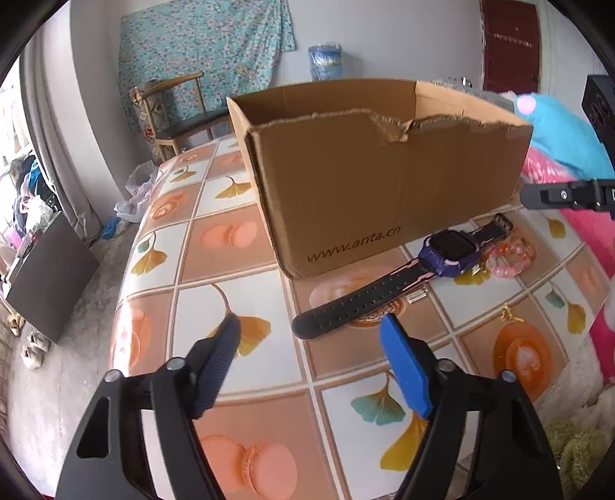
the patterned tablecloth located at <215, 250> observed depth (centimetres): 21.4
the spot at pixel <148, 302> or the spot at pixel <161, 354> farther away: spot at pixel <148, 302>
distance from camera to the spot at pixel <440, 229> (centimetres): 20.0
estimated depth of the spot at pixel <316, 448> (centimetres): 9.9
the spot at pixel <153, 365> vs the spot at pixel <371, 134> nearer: spot at pixel <371, 134>
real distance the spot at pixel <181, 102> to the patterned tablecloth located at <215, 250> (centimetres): 183.8
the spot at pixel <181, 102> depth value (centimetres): 131.2
